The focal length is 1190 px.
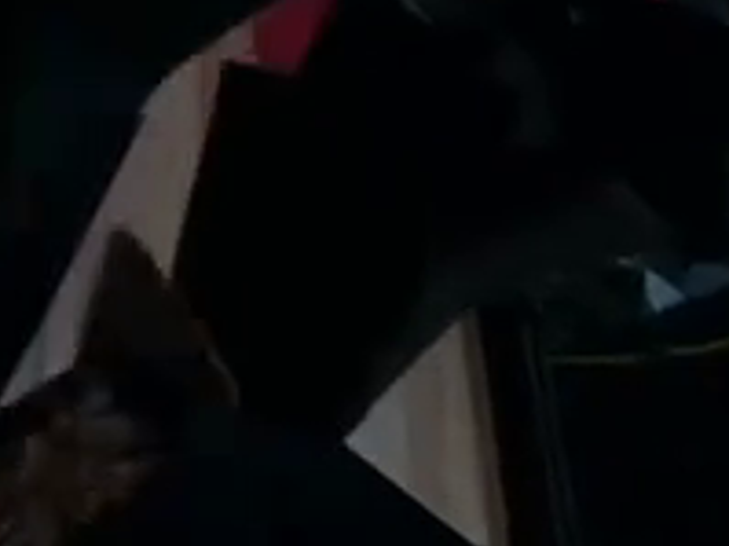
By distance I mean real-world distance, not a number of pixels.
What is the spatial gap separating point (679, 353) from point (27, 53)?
240.7 centimetres

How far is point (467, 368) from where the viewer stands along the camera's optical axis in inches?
19.93

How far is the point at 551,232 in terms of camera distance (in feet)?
0.495

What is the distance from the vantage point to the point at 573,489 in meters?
0.509

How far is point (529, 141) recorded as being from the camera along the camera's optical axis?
0.506ft

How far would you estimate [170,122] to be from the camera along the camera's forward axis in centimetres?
38.7

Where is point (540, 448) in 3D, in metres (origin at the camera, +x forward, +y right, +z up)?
(0.501, 0.067, -0.071)

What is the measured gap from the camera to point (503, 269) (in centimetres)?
15.3

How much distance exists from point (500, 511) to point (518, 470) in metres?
0.021

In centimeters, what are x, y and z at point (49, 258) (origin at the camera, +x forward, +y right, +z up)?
(10.4, -2.8, 0.1)

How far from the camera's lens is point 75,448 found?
0.357 ft

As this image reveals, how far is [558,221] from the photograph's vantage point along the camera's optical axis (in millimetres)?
150

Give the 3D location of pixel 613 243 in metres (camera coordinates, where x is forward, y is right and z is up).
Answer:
(0.157, 0.030, 0.004)

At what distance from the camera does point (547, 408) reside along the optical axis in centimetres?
51.5
